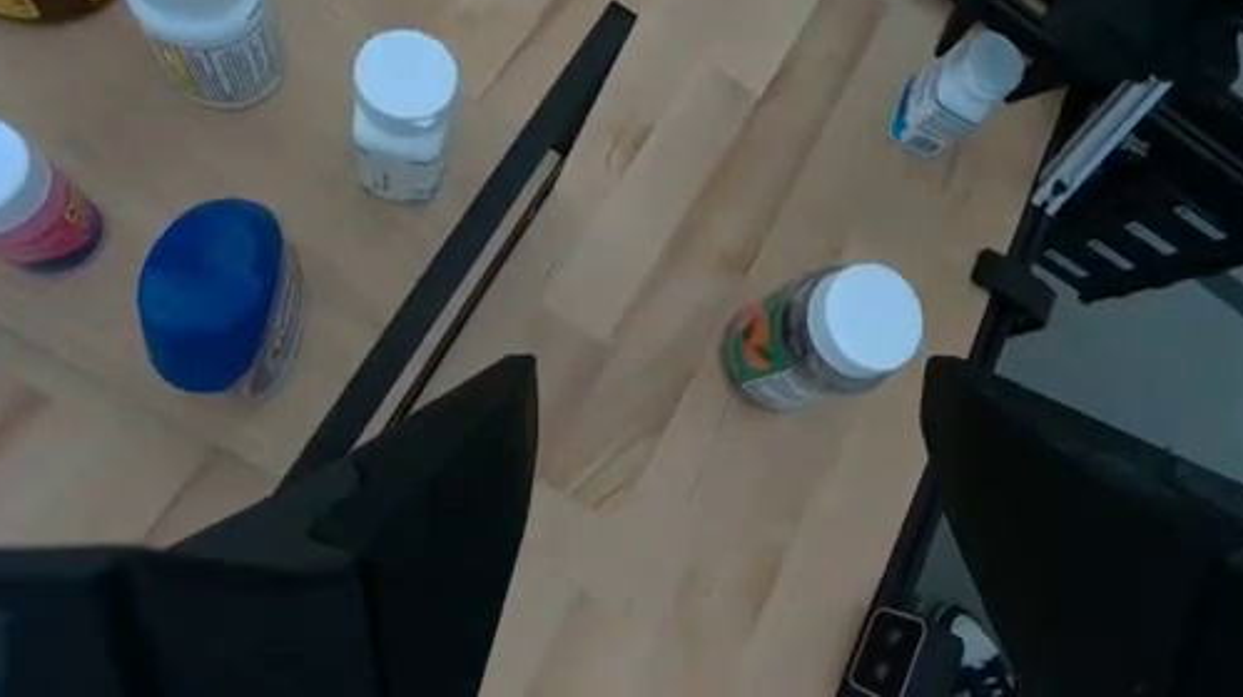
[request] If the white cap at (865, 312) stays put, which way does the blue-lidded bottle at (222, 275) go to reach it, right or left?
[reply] right
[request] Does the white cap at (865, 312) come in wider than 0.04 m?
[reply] yes
